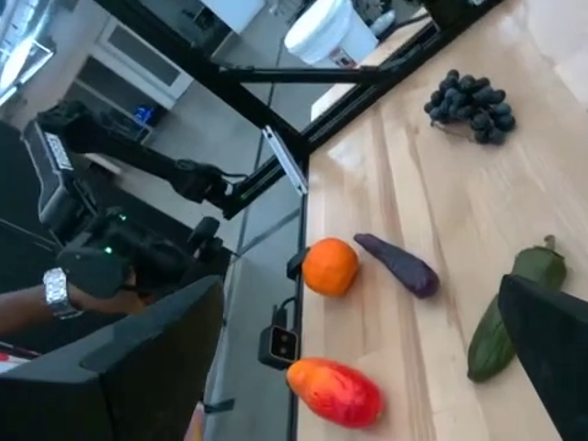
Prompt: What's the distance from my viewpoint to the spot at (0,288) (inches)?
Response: 67.9 inches

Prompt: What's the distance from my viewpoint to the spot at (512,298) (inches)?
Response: 3.8 inches

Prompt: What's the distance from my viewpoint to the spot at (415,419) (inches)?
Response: 14.1 inches

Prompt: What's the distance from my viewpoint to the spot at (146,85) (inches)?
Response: 228.4 inches

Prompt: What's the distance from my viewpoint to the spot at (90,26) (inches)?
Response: 209.6 inches

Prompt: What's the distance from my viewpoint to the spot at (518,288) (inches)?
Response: 3.7 inches

